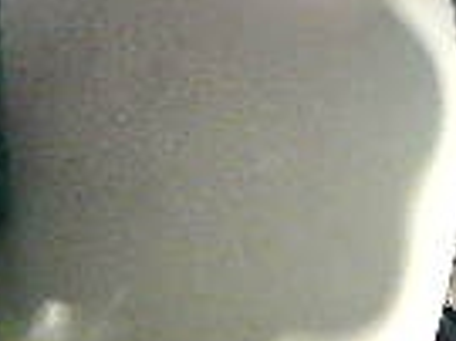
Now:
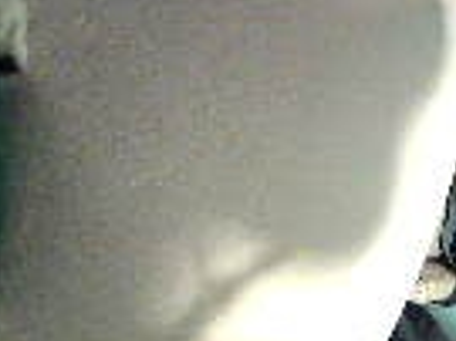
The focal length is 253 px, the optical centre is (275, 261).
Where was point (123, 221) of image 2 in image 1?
[177, 312]
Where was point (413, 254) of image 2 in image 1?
[441, 275]
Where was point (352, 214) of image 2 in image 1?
[376, 257]
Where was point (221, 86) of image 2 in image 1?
[238, 179]
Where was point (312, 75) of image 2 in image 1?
[316, 145]
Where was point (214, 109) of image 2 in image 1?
[237, 202]
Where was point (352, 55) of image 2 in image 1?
[348, 112]
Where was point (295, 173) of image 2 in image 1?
[318, 238]
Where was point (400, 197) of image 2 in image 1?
[418, 228]
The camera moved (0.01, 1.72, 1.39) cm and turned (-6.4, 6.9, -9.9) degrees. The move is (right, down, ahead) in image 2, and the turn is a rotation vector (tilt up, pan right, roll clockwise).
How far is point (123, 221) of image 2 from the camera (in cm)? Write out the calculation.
Same point in image 1: (177, 312)
Lens distortion: too large to triangulate
Depth ≈ 8.6 cm
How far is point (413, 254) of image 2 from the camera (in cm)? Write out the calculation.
Same point in image 1: (441, 275)
Lens distortion: too large to triangulate
Depth ≈ 19.6 cm
